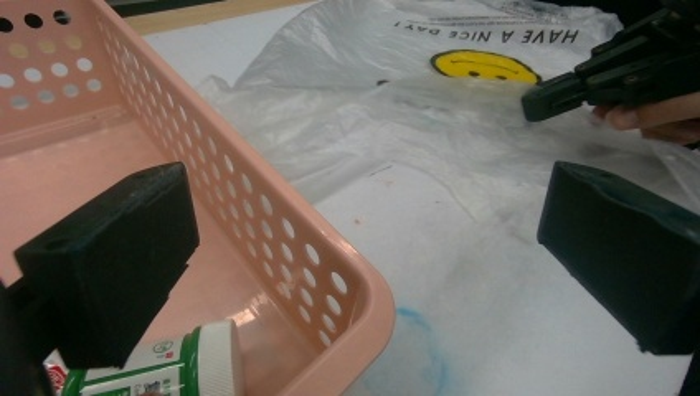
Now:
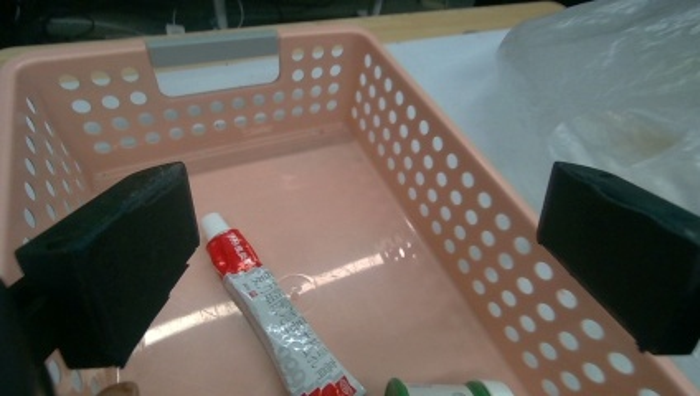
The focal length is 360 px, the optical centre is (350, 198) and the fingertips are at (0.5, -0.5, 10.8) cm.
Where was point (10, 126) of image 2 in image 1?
out of view
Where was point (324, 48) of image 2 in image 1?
[42, 15]
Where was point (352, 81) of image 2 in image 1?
[104, 54]
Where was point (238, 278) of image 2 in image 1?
out of view
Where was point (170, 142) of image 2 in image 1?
out of view
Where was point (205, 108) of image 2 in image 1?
out of view
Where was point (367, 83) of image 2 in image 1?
[117, 56]
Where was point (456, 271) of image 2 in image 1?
[234, 236]
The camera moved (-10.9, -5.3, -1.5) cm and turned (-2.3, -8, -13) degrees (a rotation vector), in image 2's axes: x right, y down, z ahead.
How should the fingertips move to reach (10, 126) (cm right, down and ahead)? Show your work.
Same point in image 1: out of view, so can't triangulate
Depth ≈ 16.0 cm
Right of the camera ≈ -15.3 cm
Down from the camera ≈ -3.2 cm
Offset = (right, down, depth) - fingertips = (-15.3, -3.2, 16.0) - (0.5, -0.5, 10.8) = (-15.8, -2.7, 5.2) cm
Between the fingers? no
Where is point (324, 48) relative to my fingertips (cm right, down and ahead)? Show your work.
Same point in image 1: (42, 15)
Lens distortion: small
With the camera's turn undone = (42, 15) rotated by (2.3, 8, 13) degrees = (159, -41)
Disparity in x = 159 - 324 = -165 px
Pixels from centre = 159 - 350 = -191 px
Depth = (focal length × move right - pixels from centre × move ahead) / disparity = (360 × (-10.9) - (-191) × (-1.5)) / (-165) = (-3924 - 286.5) / (-165) = -4210.5 / (-165) = 25.5 cm
Right of the camera = (x - centre x) × depth / focal length = (324 - 350) × 25.5 / 360 = -1.8 cm
Down from the camera = (y - centre y) × depth / focal length = (48 - 198) × 25.5 / 360 = -10.6 cm
Offset = (right, down, depth) - fingertips = (-1.8, -10.6, 25.5) - (0.5, -0.5, 10.8) = (-2.3, -10.1, 14.7) cm
Between the fingers? no
